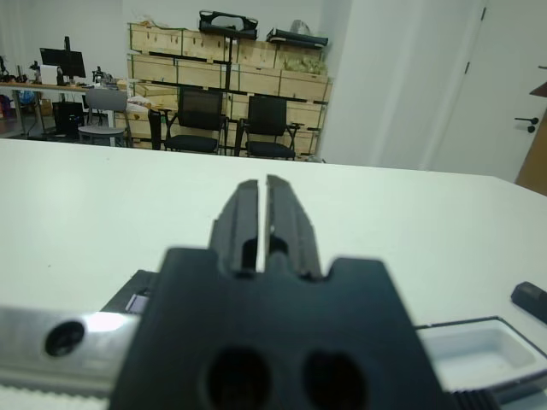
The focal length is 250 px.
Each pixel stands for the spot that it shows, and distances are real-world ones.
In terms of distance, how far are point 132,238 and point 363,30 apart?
3280 mm

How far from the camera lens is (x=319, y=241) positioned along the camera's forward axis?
299mm

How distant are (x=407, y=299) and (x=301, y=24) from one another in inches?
136.42

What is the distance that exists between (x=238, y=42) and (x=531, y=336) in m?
3.129

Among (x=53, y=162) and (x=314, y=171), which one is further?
(x=314, y=171)

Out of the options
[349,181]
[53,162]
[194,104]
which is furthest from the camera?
[194,104]

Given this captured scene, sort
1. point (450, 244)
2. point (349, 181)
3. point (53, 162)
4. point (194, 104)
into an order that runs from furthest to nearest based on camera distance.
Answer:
point (194, 104), point (349, 181), point (53, 162), point (450, 244)

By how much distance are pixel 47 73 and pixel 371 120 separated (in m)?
3.653

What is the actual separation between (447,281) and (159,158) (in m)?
0.537

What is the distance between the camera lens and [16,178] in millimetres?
371

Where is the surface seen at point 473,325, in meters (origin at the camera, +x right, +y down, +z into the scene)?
(0.152, 0.084, 0.174)

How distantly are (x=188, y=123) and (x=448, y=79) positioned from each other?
2945mm

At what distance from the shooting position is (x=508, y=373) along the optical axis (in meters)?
0.140

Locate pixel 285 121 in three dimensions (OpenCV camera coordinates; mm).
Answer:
(290, -926, 2757)

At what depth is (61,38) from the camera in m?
2.909

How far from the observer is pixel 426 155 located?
314.1 cm

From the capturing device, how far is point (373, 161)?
3.166m

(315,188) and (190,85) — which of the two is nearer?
(315,188)

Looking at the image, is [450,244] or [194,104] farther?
[194,104]

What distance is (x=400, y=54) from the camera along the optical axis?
2.730m

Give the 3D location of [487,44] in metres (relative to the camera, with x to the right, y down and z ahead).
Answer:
(2.321, -1.638, 2.460)

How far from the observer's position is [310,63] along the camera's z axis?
2.891 meters

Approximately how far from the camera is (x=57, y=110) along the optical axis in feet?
9.401
